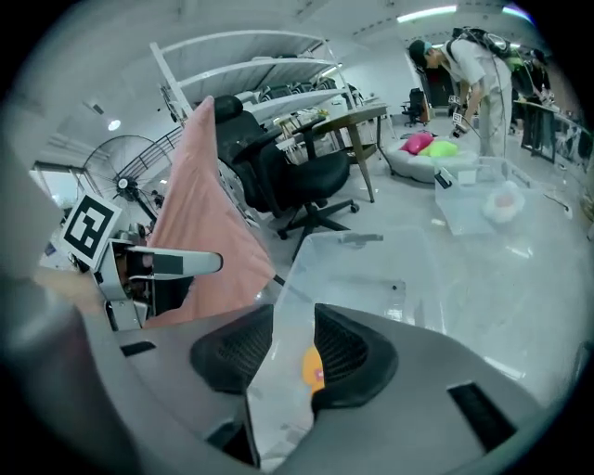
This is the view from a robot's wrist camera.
how far the spot at column 300, row 219 from the pink blanket at column 200, row 214
(Unit: m) Just the number.
Answer:
0.784
Tell me how far into the scene the pink blanket at column 200, row 214 sits, measured from the camera. (Unit: m) Just the number.
Answer:
0.292
need distance the spot at column 217, row 261 to the spot at column 419, row 210
(Unit: m) Just the number.
Answer:
1.133
between the spot at column 217, row 261 and the spot at column 300, row 219 which is further from camera
Answer:
spot at column 300, row 219
